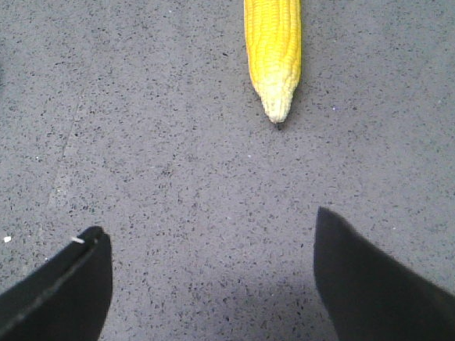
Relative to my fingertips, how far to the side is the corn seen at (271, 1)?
2.0 inches right, roughly.

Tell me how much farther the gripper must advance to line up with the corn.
That'd be 10.2 inches.

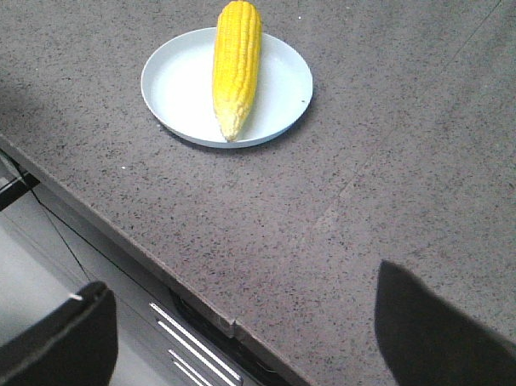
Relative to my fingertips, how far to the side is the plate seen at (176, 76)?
3.1 inches left, roughly.

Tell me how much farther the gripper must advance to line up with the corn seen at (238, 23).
That'd be 15.0 inches.

